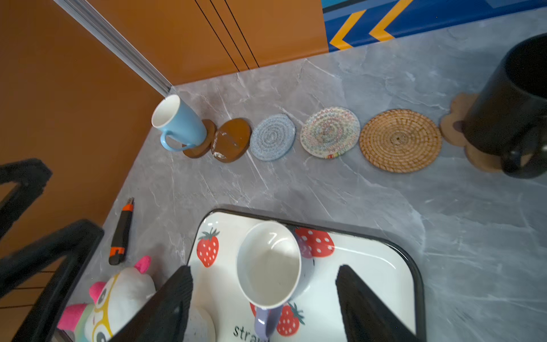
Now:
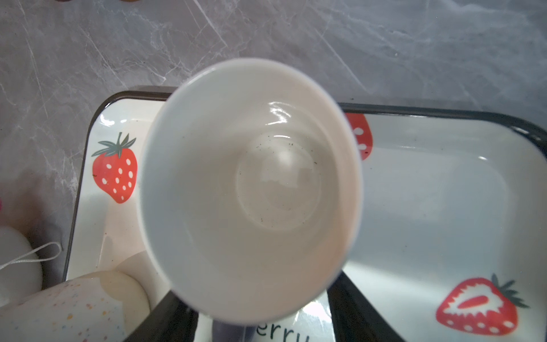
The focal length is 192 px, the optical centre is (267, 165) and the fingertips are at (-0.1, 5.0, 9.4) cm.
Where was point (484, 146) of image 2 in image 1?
[384, 254]
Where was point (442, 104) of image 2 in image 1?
[367, 229]
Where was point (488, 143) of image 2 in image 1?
[384, 252]
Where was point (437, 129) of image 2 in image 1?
[361, 243]
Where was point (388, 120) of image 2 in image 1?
[339, 236]
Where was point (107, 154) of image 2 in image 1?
[204, 239]
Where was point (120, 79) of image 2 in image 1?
[215, 199]
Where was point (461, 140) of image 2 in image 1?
[373, 249]
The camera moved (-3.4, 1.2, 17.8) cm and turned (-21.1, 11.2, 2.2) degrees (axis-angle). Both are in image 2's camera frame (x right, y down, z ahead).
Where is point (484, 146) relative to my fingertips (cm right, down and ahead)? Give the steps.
In image 1: (384, 254)
Lens distortion: small
With the camera's turn undone = (384, 254) rotated by (21.1, -11.2, -2.2) degrees = (332, 170)
Parallax in x = 332 - 484 = -152 px
Pixels from centre = 332 - 267 = 65 px
Depth = (focal length · move right - pixels from centre · move ahead) / parallax = (192 · (-3.4) - 65 · 17.8) / (-152) = (-652.8 - 1157) / (-152) = -1809.8 / (-152) = 11.9 cm
Right of the camera = (x - centre x) · depth / focal length = (484 - 267) · 11.9 / 192 = 13.4 cm
Down from the camera = (y - centre y) · depth / focal length = (146 - 165) · 11.9 / 192 = -1.2 cm
Offset = (right, down, depth) - fingertips = (13.4, -1.2, 11.9) - (-0.1, 5.0, 9.4) = (13.5, -6.2, 2.5) cm
Is that point where the fingertips would close? no
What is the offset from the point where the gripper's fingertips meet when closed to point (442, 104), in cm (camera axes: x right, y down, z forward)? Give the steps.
In image 1: (367, 229)
Lens distortion: small
With the camera's turn undone = (367, 229) rotated by (21.1, -11.2, -2.2) degrees = (320, 151)
Parallax in x = 320 - 442 = -122 px
Pixels from centre = 320 - 267 = 53 px
Depth = (focal length · move right - pixels from centre · move ahead) / parallax = (192 · (-3.4) - 53 · 17.8) / (-122) = (-652.8 - 943.4) / (-122) = -1596.2 / (-122) = 13.1 cm
Right of the camera ≈ 12.0 cm
Down from the camera ≈ -3.9 cm
Offset = (right, down, depth) - fingertips = (12.0, -3.9, 13.1) - (-0.1, 5.0, 9.4) = (12.1, -8.9, 3.7) cm
Is that point where the fingertips would close? no
